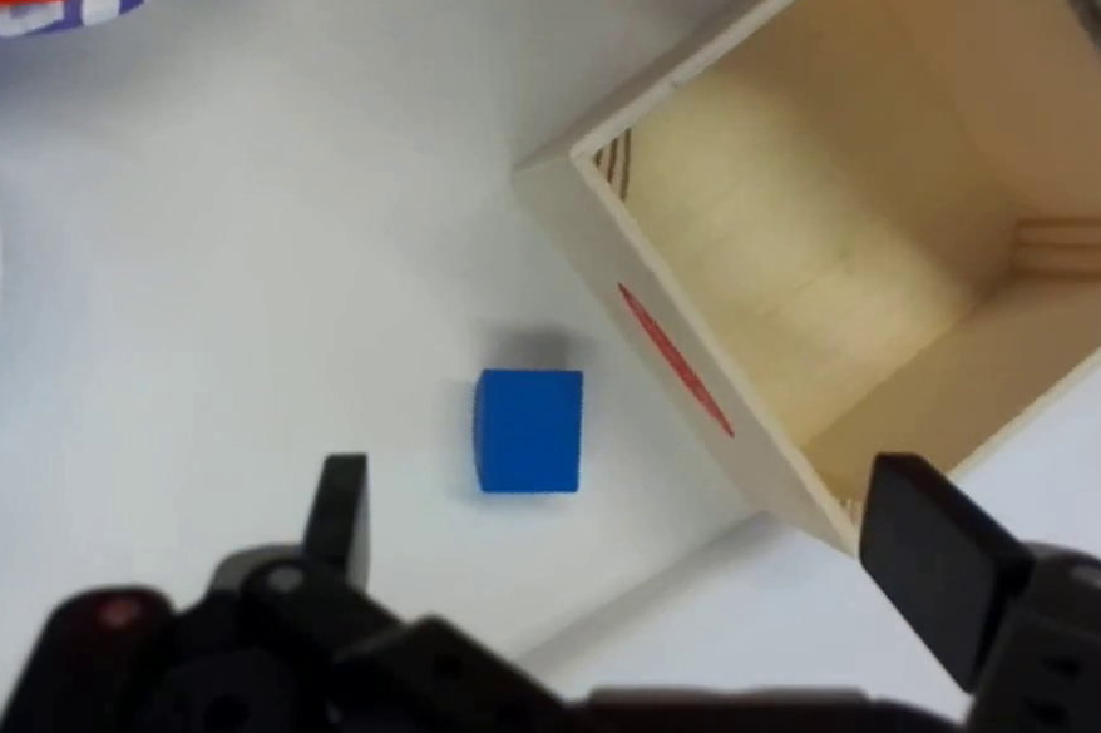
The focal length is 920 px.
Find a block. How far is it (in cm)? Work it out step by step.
Position in the image: (528, 431)
Edge pixels: (526, 492), (528, 369)
Apparent size = √((528 − 526)² + (492 − 369)²) = 123 px
Actual size ≈ 3.6 cm
Depth = focal length × actual size / apparent size = 920 × 3.6 / 123 = 26.9 cm
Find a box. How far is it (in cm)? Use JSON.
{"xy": [867, 219], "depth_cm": 29.1}
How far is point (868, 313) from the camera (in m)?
0.294
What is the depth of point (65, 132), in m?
0.256
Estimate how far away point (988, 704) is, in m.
0.086
